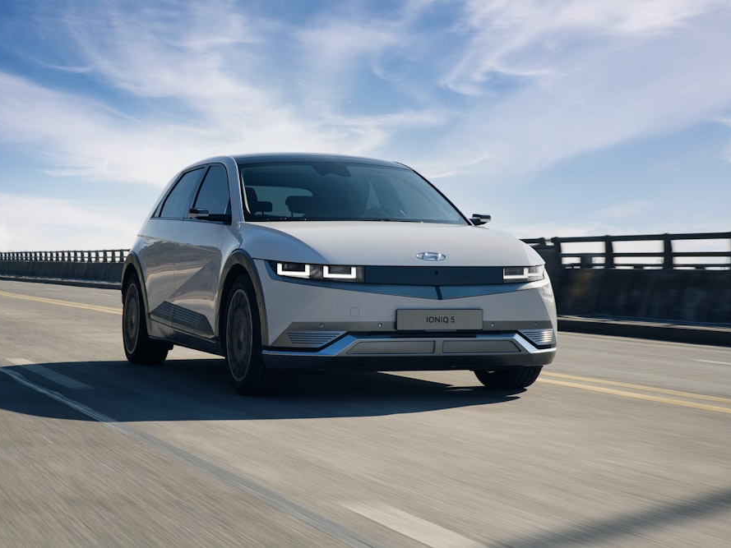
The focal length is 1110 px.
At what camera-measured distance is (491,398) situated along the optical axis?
7.48 m

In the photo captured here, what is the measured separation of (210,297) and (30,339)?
5.16m

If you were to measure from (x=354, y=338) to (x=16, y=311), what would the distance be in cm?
1276

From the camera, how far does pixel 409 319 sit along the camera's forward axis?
22.4 feet

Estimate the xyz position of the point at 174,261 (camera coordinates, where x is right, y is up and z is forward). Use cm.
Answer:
(-153, 10, 891)

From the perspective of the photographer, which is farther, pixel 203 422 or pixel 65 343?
pixel 65 343

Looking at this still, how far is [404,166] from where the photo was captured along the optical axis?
9.20m

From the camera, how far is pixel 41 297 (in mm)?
24638

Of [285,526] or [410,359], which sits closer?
[285,526]

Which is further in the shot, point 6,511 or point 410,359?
point 410,359

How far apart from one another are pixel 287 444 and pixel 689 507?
6.92 ft

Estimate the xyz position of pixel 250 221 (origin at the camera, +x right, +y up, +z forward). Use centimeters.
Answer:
(-81, 37, 777)

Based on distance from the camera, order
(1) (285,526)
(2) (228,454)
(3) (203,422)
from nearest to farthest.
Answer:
1. (1) (285,526)
2. (2) (228,454)
3. (3) (203,422)

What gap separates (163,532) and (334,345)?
303 centimetres

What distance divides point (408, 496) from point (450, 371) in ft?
17.0

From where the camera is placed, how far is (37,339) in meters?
12.3

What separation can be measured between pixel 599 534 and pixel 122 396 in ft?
14.7

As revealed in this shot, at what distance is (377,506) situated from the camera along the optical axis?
423cm

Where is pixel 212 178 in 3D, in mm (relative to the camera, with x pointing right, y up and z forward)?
(-1223, 763, 8880)

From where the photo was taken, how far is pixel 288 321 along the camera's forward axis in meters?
6.82

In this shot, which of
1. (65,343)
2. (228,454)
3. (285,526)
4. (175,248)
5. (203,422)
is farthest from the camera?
(65,343)

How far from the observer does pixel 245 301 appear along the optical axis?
7.28 meters

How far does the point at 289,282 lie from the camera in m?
6.88
